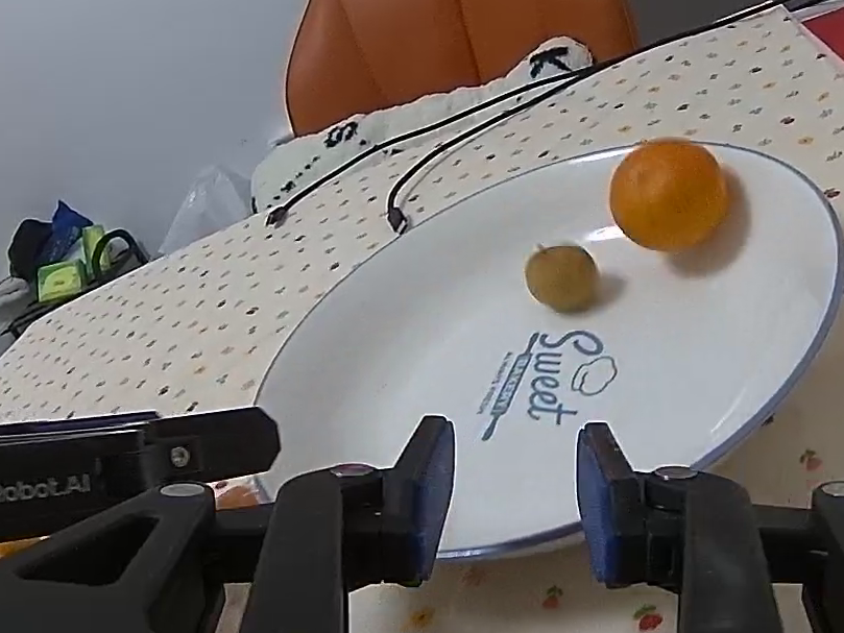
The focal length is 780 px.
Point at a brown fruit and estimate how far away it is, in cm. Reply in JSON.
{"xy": [561, 274], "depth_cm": 29.2}
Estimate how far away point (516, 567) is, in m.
0.209
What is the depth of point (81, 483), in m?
0.151
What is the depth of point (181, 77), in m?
1.772
